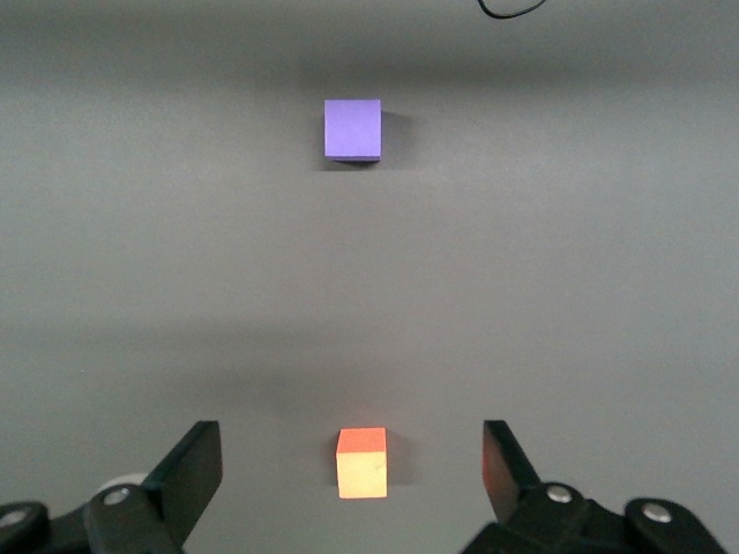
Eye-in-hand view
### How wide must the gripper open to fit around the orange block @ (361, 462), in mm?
About 62 mm, judging by the image.

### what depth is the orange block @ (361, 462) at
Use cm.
Looks like 54.5 cm.

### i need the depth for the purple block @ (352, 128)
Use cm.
It's 48.8 cm away.

